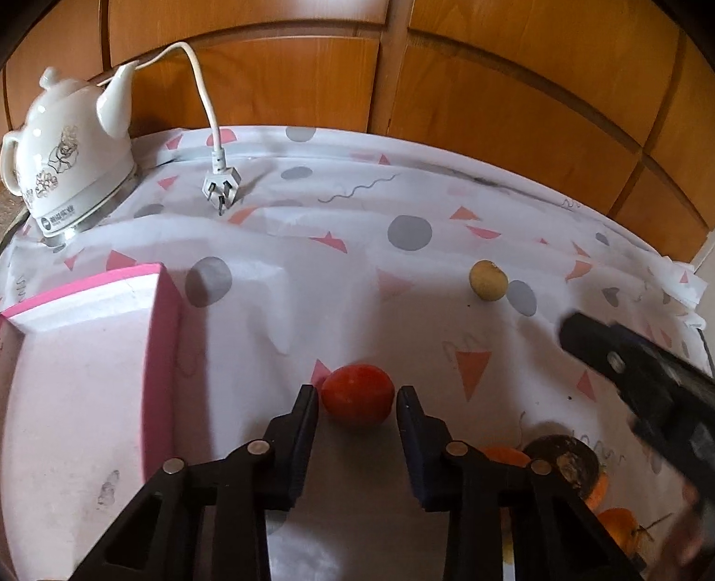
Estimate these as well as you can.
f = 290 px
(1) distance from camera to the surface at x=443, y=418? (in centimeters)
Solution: The surface at x=443, y=418 sits about 13 cm away.
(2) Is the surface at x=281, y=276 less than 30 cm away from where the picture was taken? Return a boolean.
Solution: true
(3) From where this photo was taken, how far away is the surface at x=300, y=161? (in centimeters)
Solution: 27 cm, roughly.
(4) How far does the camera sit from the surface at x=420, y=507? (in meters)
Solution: Close to 0.09 m.
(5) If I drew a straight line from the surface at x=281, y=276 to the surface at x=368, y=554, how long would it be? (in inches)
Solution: I'd say 6 in.
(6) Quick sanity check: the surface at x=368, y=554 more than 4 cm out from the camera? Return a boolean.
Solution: true
